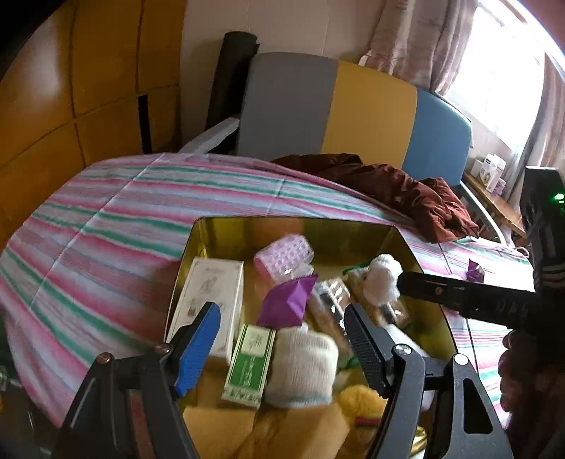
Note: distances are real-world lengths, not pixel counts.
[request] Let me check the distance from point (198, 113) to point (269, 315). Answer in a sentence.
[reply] The distance is about 1337 millimetres.
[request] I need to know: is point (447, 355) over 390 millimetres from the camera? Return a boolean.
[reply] False
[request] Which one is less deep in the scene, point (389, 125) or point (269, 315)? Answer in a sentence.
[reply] It looks like point (269, 315) is nearer.
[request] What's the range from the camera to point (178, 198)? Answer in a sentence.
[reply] It's roughly 359 millimetres from the lens.
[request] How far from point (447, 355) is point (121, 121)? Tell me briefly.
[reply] approx 1203 millimetres
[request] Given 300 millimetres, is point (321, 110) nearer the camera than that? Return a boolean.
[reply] False
